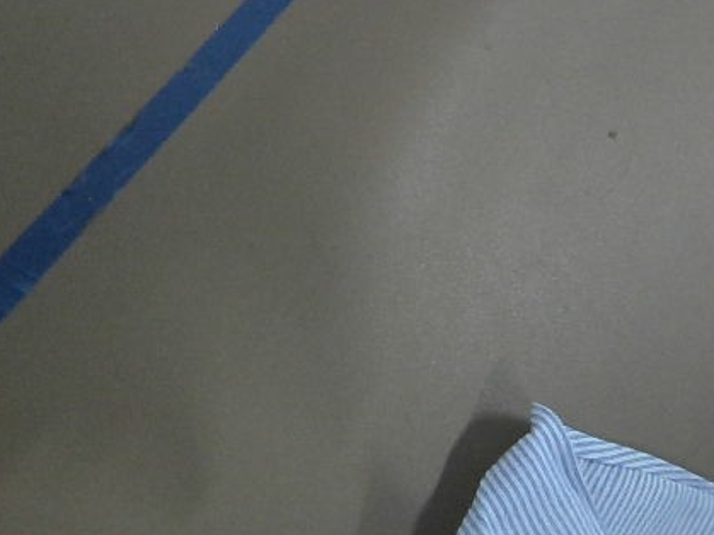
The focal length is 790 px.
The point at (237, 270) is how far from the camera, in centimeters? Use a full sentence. The camera is separated from the point at (237, 270) by 21.0 centimeters.
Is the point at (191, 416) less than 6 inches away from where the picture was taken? No
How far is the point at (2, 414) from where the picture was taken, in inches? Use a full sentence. The z-distance from the camera to the point at (2, 414) is 7.0 inches.
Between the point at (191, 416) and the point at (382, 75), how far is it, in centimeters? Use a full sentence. The segment joining the point at (382, 75) and the point at (191, 416) has a length of 11.7 centimeters.
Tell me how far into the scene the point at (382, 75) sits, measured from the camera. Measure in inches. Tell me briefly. The point at (382, 75) sits 9.6 inches from the camera.
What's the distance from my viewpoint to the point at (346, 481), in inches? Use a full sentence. The point at (346, 481) appears at a camera distance of 8.4 inches.
